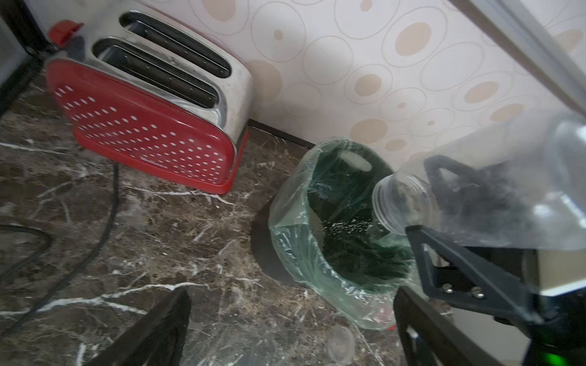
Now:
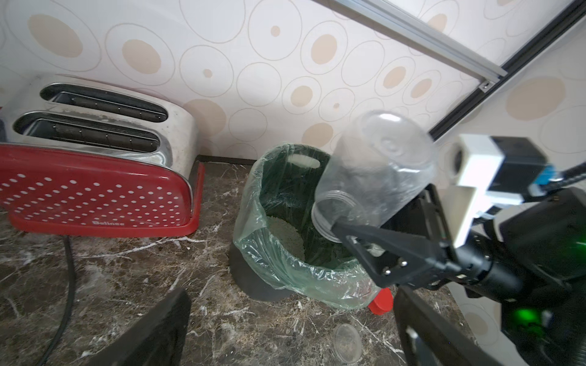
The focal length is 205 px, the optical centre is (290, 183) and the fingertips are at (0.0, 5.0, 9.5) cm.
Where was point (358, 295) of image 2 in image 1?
[379, 320]
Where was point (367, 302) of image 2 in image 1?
[384, 328]
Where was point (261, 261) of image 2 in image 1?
[290, 252]
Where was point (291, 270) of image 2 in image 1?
[320, 274]
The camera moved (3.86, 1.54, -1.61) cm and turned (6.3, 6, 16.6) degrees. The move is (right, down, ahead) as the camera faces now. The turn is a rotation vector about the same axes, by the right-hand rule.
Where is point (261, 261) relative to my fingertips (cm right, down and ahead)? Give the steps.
Match in image 1: (290, 252)
Lens distortion: small
With the camera's turn undone = (290, 252) rotated by (-6.3, -6, -16.6) degrees = (292, 278)
Parallax in x = 292 − 261 = 31 px
Pixels from centre = 292 − 290 = 2 px
Depth = (focal length × move right − pixels from centre × move ahead) / parallax = (205 × 3.86 − 2 × (-1.61)) / 31 = (791.3 − (-3.22)) / 31 = 794.52 / 31 = 25.6 cm
Right of the camera ≈ -3.6 cm
Down from the camera ≈ 9.2 cm
From the fingertips = (right, down, depth) − fingertips = (-3.6, 9.2, 25.6) − (0.0, 5.0, 9.5) = (-3.6, 4.2, 16.1) cm
If I closed now, would that point be between the fingertips? no
